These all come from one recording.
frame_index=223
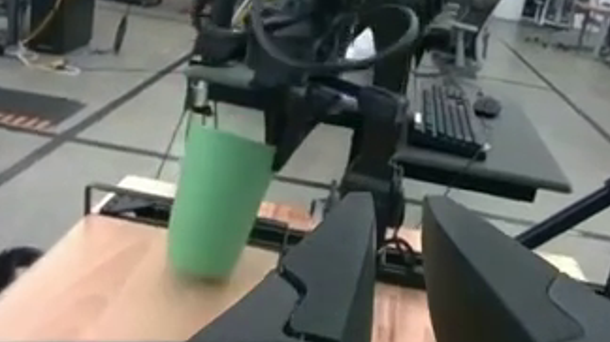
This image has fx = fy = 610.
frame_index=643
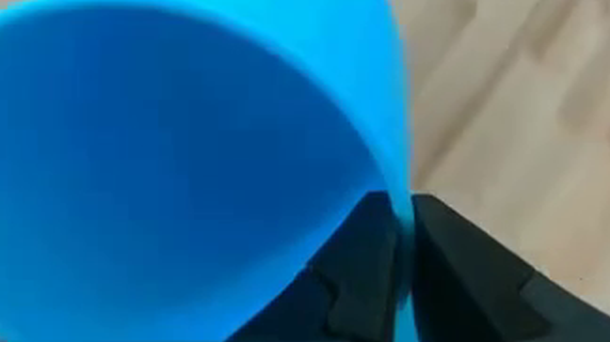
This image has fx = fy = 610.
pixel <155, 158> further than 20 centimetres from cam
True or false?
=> false
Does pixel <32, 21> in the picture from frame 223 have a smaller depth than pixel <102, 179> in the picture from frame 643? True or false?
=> false
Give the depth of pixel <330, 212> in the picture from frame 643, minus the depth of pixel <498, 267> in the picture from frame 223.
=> 8.4 centimetres
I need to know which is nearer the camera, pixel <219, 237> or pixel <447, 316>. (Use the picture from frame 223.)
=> pixel <447, 316>
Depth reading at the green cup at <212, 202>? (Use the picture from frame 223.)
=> 52.8 centimetres
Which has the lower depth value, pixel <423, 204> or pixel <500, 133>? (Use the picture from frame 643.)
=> pixel <423, 204>
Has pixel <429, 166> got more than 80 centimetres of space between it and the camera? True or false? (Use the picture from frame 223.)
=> true
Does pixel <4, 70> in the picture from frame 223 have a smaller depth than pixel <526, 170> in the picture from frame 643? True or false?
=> false
